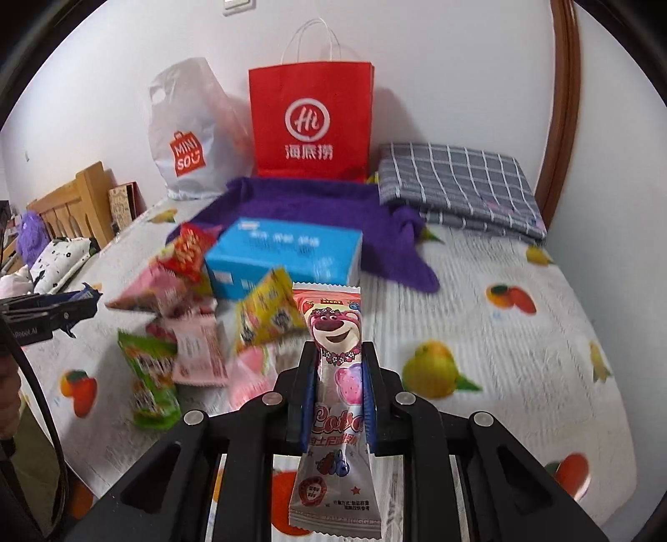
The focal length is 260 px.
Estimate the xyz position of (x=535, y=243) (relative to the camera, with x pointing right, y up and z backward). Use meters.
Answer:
(0.378, 0.077, -0.384)

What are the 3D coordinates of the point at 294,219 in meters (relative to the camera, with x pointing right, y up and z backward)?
(-0.072, 0.105, -0.407)

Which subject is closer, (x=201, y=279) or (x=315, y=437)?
(x=315, y=437)

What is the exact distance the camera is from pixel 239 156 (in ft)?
1.530

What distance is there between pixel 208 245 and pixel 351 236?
15.7cm

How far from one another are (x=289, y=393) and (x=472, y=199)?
1.464 ft

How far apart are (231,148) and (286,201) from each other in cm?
17.5

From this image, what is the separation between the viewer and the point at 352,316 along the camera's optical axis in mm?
121

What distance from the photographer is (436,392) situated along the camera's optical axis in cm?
19.4

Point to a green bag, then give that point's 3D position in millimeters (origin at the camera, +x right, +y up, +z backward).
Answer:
[149, 374], at (-143, -69, -147)

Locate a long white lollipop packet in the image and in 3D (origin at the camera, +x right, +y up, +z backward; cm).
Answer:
[335,400], at (-0.1, -4.5, -9.1)

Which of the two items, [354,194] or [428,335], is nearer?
[428,335]

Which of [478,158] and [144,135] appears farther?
[144,135]

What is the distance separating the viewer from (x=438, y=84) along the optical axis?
408 millimetres

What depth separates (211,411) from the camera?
0.174 metres

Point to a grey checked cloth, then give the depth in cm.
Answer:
(458, 188), 41.9 cm

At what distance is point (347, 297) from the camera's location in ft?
0.446

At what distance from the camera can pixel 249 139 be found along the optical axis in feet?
1.587

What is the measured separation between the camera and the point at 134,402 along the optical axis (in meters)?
0.139

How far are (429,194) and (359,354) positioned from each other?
1.170ft
